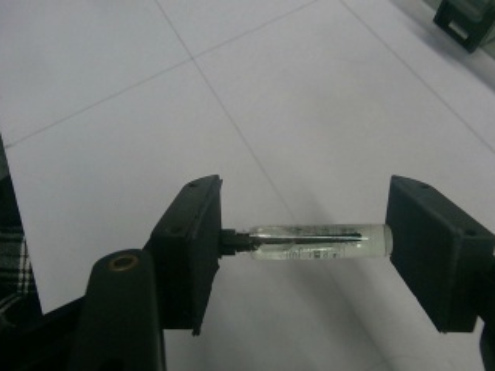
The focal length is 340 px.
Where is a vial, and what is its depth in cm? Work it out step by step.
Location: (336, 241)
Edge pixels: (252, 241), (392, 241)
Apparent size = 392 - 252 = 140 px
Real size ≈ 3.5 cm
Distance from the camera = focal length × real size / apparent size = 340 × 3.5 / 140 = 8.5 cm
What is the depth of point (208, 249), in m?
0.078
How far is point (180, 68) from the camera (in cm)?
18.4
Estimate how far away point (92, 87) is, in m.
0.183
